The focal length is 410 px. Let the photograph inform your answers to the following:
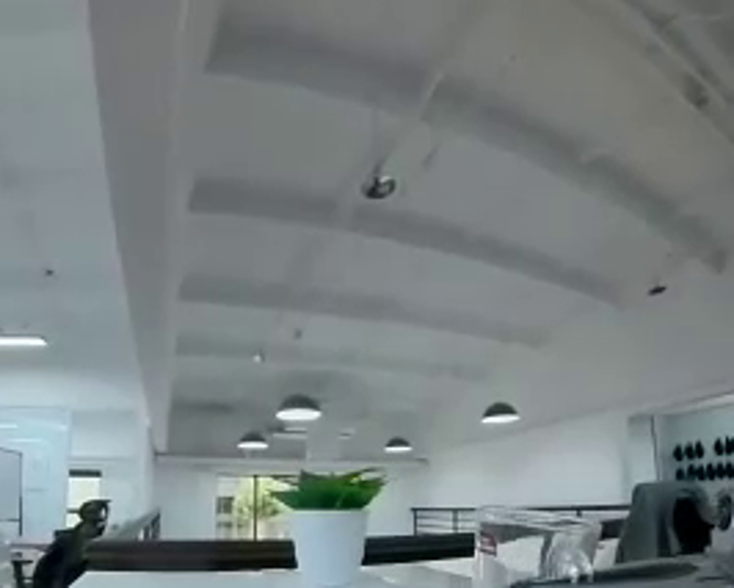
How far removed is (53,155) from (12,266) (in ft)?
6.57

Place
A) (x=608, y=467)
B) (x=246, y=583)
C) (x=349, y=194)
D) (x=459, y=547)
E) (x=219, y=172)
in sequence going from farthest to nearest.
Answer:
(x=608, y=467) → (x=349, y=194) → (x=219, y=172) → (x=459, y=547) → (x=246, y=583)

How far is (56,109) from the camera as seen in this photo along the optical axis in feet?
8.90

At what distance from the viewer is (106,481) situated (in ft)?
16.15

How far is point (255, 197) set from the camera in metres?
4.16

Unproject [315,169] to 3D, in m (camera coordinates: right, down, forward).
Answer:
(-0.427, -1.127, 3.952)

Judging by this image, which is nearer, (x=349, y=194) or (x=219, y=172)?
(x=219, y=172)

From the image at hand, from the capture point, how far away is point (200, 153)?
11.600ft

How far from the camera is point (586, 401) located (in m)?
6.91

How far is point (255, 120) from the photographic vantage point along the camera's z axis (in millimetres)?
3351

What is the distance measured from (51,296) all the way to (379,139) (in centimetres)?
446.0

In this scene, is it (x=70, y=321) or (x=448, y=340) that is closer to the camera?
(x=70, y=321)

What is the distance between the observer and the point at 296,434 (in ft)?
24.52

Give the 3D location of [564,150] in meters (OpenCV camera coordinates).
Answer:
(1.707, -1.304, 3.824)

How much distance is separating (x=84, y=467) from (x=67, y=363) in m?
1.64

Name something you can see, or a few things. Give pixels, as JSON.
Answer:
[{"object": "cup", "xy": [539, 570]}]

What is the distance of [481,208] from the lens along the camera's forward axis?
4640mm

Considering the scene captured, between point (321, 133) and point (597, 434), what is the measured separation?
21.234ft
